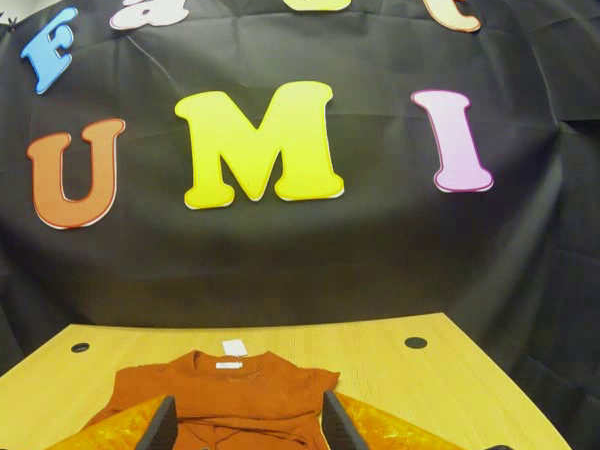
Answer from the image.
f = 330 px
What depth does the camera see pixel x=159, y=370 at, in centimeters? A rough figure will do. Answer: ~55 centimeters.
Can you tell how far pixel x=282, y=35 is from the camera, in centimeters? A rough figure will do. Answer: ~69 centimeters.
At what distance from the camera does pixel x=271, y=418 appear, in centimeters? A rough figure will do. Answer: ~41 centimeters.
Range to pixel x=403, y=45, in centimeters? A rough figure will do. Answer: ~71 centimeters.
